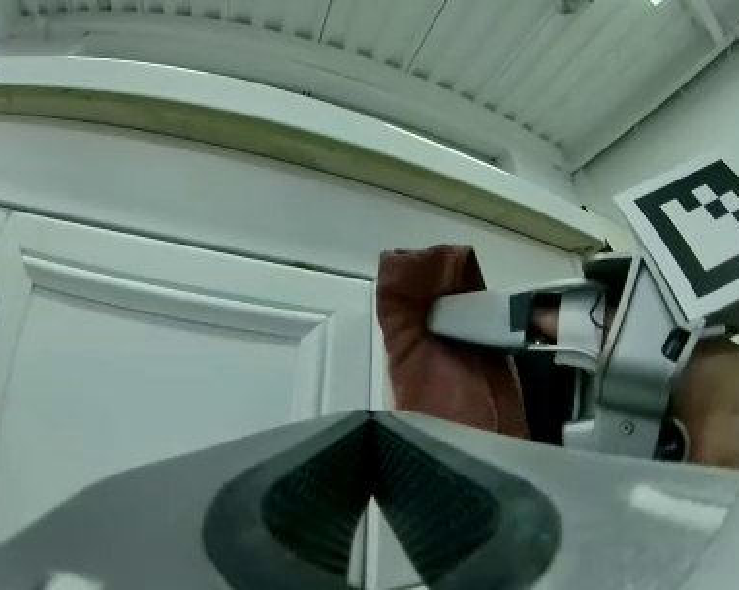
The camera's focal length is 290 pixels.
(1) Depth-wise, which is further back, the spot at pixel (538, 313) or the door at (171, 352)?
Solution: the door at (171, 352)
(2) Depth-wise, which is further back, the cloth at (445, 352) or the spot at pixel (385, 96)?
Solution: the spot at pixel (385, 96)
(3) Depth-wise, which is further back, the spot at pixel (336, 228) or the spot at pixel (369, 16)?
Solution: the spot at pixel (369, 16)
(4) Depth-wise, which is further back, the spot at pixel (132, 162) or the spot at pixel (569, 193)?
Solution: the spot at pixel (569, 193)
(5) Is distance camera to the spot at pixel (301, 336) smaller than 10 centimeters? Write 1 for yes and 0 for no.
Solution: 0
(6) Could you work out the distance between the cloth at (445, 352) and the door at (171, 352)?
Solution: 17.1 centimeters
